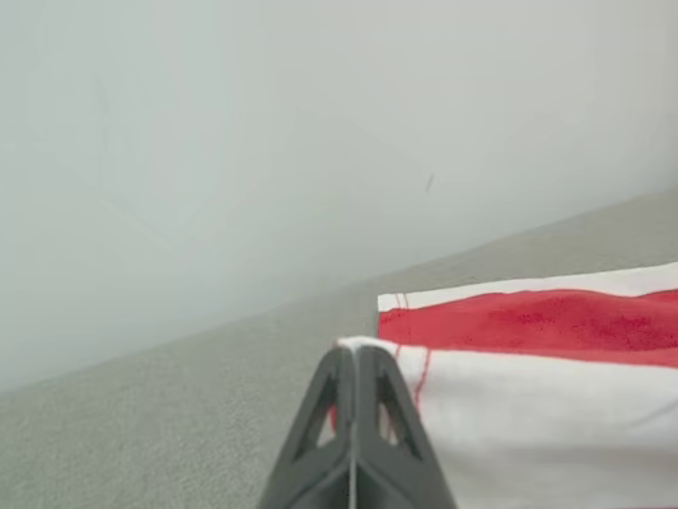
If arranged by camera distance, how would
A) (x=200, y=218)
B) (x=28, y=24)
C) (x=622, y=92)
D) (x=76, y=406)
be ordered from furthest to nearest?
(x=622, y=92), (x=200, y=218), (x=28, y=24), (x=76, y=406)

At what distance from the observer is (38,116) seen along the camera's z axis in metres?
0.435

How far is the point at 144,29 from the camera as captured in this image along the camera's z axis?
44.5 centimetres

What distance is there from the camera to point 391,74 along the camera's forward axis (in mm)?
527

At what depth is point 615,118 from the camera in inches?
24.97

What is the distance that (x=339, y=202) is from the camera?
0.546 metres

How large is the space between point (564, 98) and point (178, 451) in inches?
19.50

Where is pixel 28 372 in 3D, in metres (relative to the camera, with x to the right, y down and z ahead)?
(-0.248, 0.094, 0.484)

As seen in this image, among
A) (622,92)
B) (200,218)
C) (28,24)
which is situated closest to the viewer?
(28,24)

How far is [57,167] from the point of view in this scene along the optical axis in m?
0.449

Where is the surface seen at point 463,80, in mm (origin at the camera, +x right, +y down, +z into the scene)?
(106, -150, 555)

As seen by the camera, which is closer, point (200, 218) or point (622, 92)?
point (200, 218)

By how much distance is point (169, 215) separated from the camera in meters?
0.491

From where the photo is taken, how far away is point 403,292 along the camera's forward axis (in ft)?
1.336

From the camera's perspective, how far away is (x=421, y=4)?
1.697ft

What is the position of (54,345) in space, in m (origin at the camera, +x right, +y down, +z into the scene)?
(-0.228, 0.072, 0.486)

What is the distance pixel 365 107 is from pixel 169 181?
171 mm

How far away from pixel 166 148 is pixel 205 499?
30.2cm

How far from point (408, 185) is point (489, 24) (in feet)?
0.493

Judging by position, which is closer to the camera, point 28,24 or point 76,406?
point 76,406

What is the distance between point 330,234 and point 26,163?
244mm

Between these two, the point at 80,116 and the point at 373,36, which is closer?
the point at 80,116

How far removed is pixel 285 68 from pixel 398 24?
10.1 cm
